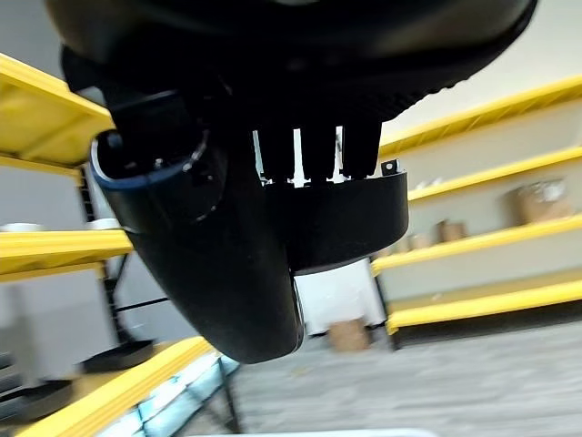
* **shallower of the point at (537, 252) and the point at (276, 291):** the point at (276, 291)
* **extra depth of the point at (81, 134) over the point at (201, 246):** 25.8in
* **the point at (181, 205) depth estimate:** 2.7in
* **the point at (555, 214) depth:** 61.9in
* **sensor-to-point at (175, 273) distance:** 3.1in
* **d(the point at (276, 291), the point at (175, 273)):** 1.2in
